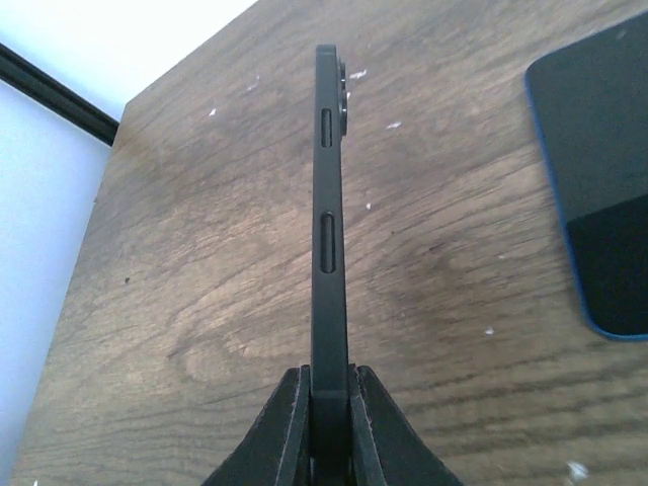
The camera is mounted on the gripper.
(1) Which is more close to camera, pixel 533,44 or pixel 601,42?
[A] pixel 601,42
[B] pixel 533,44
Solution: A
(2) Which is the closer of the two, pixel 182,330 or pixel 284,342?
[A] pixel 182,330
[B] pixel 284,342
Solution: B
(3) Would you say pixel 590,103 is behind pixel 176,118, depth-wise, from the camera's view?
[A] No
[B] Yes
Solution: A
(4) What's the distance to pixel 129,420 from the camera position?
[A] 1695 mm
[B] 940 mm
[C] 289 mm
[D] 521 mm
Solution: C
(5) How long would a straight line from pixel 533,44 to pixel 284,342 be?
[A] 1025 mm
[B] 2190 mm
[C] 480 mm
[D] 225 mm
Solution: D
